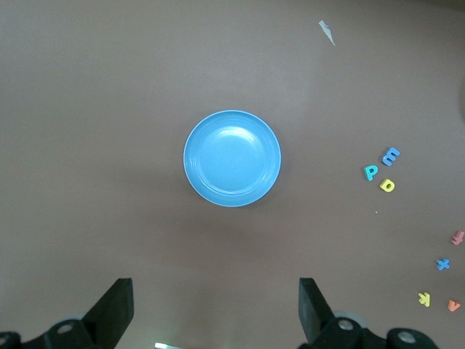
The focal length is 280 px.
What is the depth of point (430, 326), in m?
0.680
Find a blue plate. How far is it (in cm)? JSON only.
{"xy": [231, 150], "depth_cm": 58.6}
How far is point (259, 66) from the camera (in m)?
0.561
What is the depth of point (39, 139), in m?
0.582
